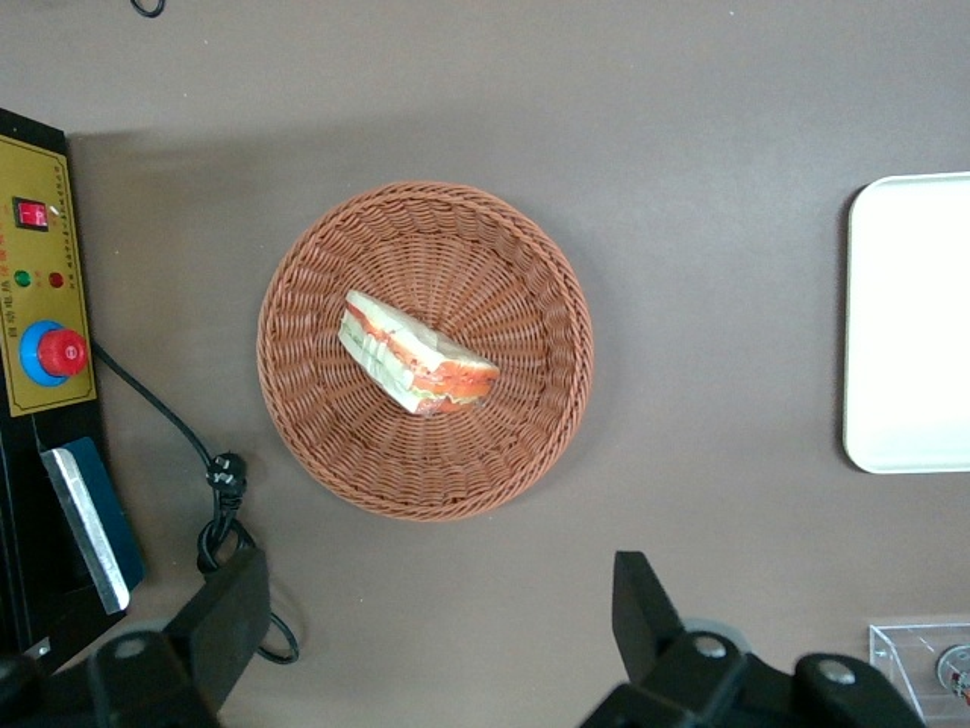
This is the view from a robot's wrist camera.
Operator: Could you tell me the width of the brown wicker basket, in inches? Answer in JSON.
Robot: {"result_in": 11.5}
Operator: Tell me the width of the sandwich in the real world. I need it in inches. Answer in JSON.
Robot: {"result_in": 2.4}
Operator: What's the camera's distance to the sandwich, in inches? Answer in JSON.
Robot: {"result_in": 17.2}
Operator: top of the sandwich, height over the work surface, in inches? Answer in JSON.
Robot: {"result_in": 5.2}
